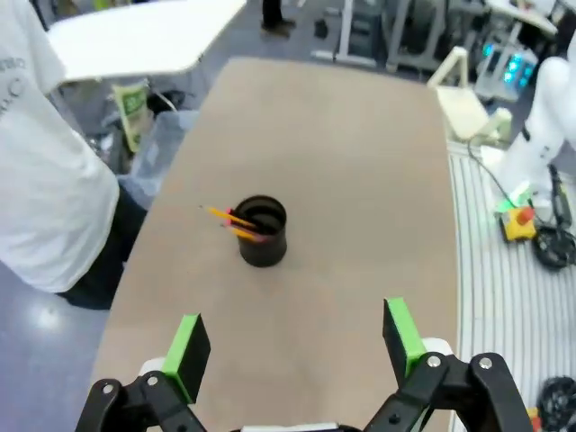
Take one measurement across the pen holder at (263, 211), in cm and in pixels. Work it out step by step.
Actual size ≈ 11.8 cm
Edge pixels: (256, 195), (268, 265)
Size in pixels = √((268 − 256)² + (265 − 195)²) = 71 px
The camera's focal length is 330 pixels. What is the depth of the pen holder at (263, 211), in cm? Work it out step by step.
Depth = focal length × actual size / size in pixels = 330 × 11.8 / 71 = 54.8 cm
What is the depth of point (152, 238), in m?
0.575
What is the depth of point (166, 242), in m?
0.571
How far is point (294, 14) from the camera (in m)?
2.915
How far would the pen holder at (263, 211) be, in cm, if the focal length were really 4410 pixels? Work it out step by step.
Depth = focal length × actual size / size in pixels = 4410 × 11.8 / 71 = 732.9 cm
